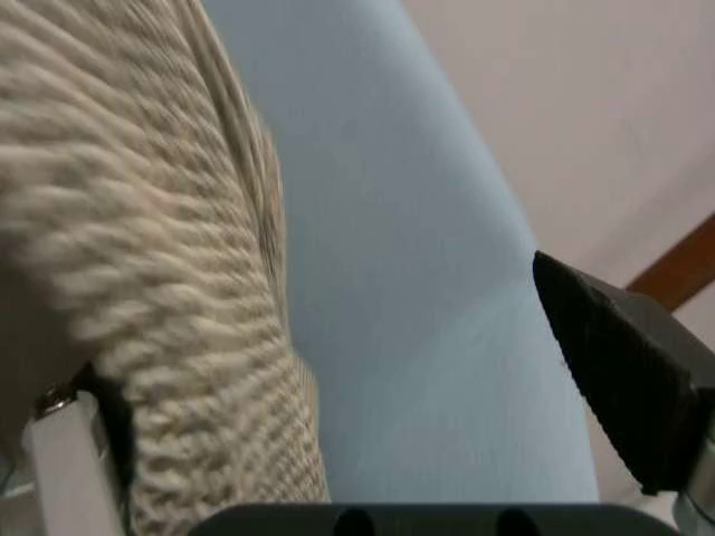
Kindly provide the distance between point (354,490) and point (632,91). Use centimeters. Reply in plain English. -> Point (354,490) and point (632,91) sit about 55.1 cm from each other.
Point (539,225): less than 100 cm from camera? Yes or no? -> Yes.
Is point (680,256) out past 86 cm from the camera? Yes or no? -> No.
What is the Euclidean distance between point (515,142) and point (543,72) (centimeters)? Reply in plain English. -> In the real scene, point (515,142) and point (543,72) are separated by 7.7 cm, point to point.
